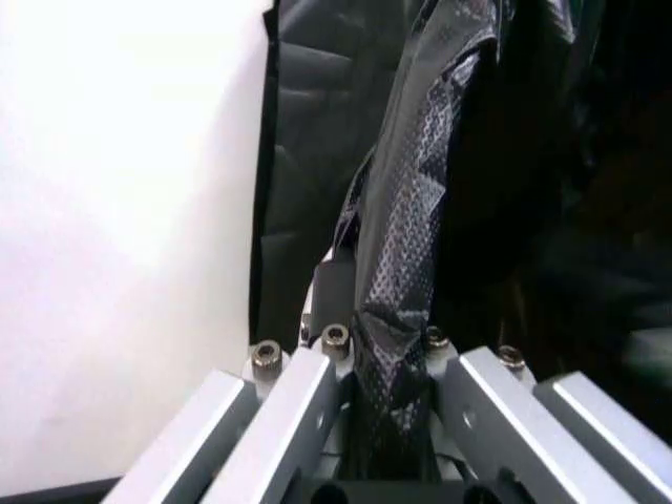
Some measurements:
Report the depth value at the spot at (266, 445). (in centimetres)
6.4 centimetres
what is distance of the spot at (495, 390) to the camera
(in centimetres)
7.3 centimetres
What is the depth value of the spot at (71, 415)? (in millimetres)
347 millimetres
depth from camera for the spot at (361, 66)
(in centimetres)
30.6 centimetres
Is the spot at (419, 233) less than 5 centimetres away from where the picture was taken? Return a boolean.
false
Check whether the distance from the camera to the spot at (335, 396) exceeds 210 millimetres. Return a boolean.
false
